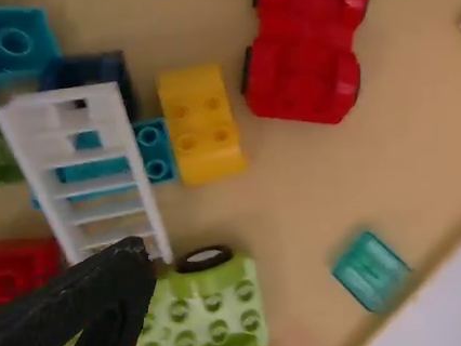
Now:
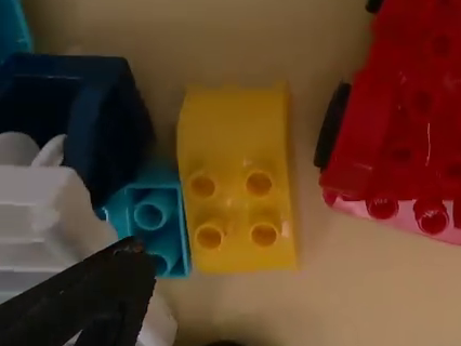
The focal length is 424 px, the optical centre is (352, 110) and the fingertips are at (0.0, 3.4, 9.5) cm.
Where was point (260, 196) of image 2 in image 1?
[215, 110]
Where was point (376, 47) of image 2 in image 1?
[260, 22]
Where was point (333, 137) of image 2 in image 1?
[247, 75]
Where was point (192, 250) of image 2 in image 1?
[176, 157]
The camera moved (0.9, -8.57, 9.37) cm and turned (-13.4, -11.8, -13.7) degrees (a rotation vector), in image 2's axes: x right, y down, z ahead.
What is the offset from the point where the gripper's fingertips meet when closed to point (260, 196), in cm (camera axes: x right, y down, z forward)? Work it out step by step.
In image 1: (215, 110)
Lens distortion: small
With the camera's turn undone = (215, 110) rotated by (13.4, 11.8, 13.7) degrees = (319, -11)
Parallax in y = -11 − 196 = -207 px
Pixels from centre = -11 − 110 = -121 px
Depth = (focal length × move down − pixels from centre × move ahead) / parallax = (424 × (-8.57) − (-121) × 9.37) / (-207) = (-3633.68 − (-1133.77)) / (-207) = -2499.91 / (-207) = 12.1 cm
Right of the camera = (x − centre x) × depth / focal length = (260 − 352) × 12.1 / 424 = -2.6 cm
Down from the camera = (y − centre y) × depth / focal length = (196 − 110) × 12.1 / 424 = 2.5 cm
From the fingertips = (right, down, depth) − fingertips = (-2.6, 2.5, 12.1) − (0.0, 3.4, 9.5) = (-2.6, -0.9, 2.6) cm
Between the fingers? no
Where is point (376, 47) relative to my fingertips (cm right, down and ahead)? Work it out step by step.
In image 1: (260, 22)
Lens distortion: small
With the camera's turn undone = (260, 22) rotated by (13.4, 11.8, 13.7) degrees = (382, -96)
Parallax in y = -96 − 47 = -143 px
Pixels from centre = -96 − 110 = -206 px
Depth = (focal length × move down − pixels from centre × move ahead) / parallax = (424 × (-8.57) − (-206) × 9.37) / (-143) = (-3633.68 − (-1930.22)) / (-143) = -1703.46 / (-143) = 11.9 cm
Right of the camera = (x − centre x) × depth / focal length = (376 − 352) × 11.9 / 424 = 0.7 cm
Down from the camera = (y − centre y) × depth / focal length = (47 − 110) × 11.9 / 424 = -1.8 cm
From the fingertips = (right, down, depth) − fingertips = (0.7, -1.8, 11.9) − (0.0, 3.4, 9.5) = (0.7, -5.2, 2.4) cm
Between the fingers? no
